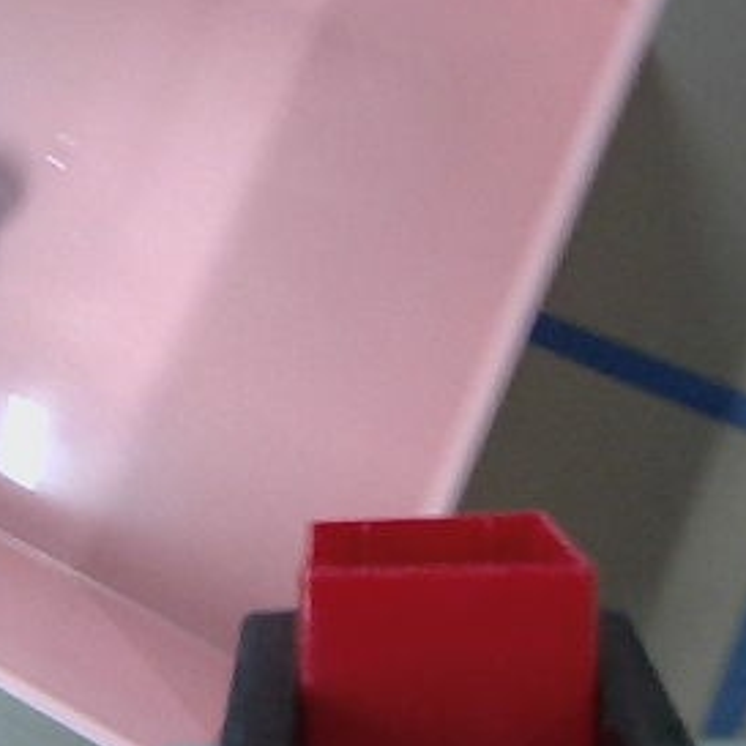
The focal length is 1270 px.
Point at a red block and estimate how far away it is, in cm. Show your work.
Pixel: (449, 629)
Endpoints: (301, 700), (597, 700)
Size in the image = 597 - 301 = 296 px
Actual size ≈ 3.2 cm
Depth = focal length · actual size / size in the image = 1270 · 3.2 / 296 = 13.7 cm
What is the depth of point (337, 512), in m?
0.37
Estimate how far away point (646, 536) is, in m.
0.35
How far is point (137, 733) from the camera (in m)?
0.28
